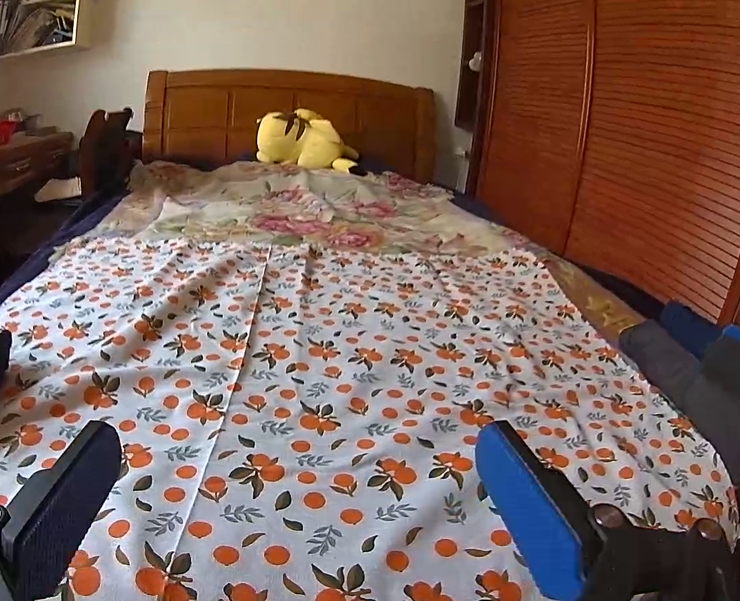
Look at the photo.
Find the yellow plush toy. Give the pixel, then the depth in feet. Answer n/a if you can't see it.
Answer: (301, 138), 5.5 ft
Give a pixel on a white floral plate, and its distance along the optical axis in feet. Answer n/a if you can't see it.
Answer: n/a
